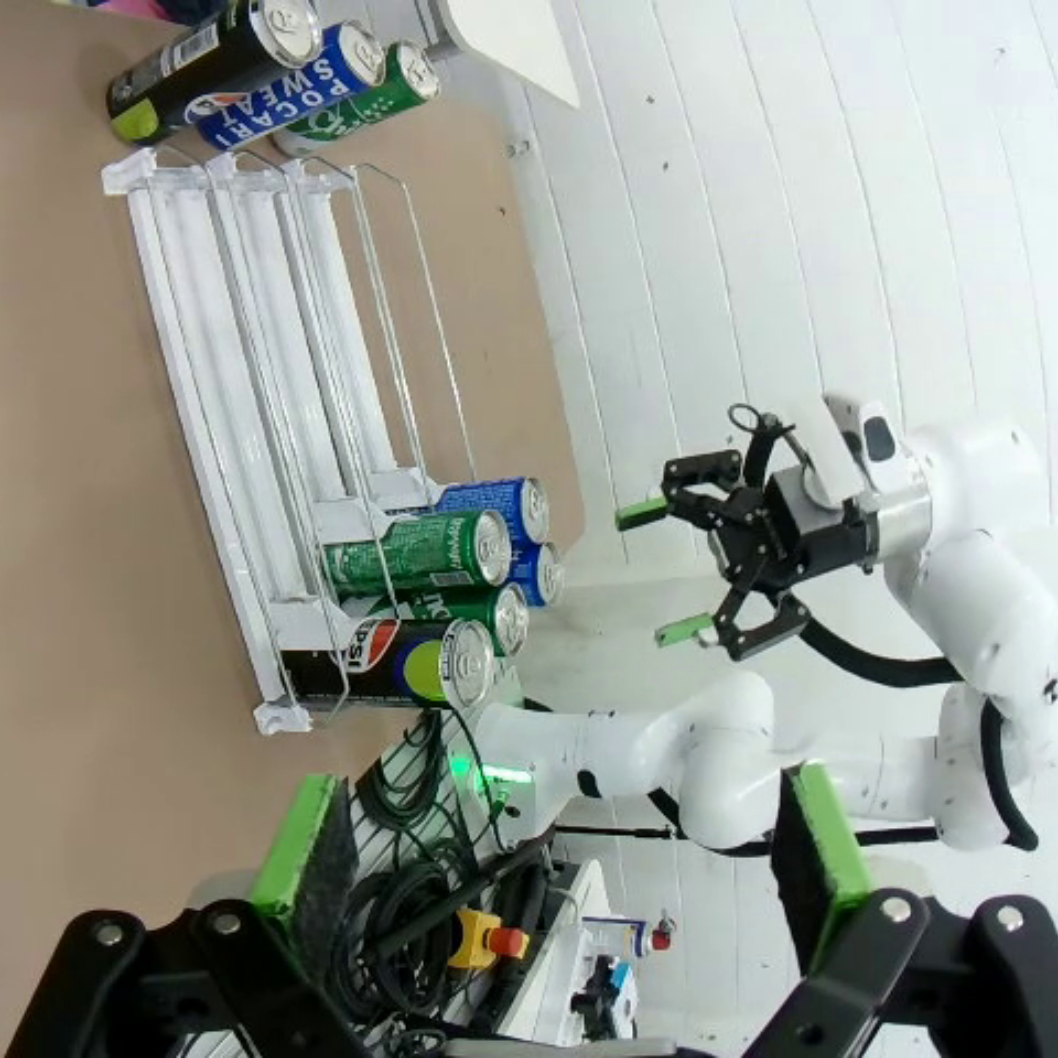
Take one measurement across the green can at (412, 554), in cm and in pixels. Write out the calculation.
True size ~ 13.0 cm
Endpoints: (327, 562), (510, 545)
Size in pixels = sqrt((510 - 327)**2 + (562 - 545)**2) = 184 px
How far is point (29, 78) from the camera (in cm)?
36.9
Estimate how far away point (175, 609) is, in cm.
46.4
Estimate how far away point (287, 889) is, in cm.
10.1
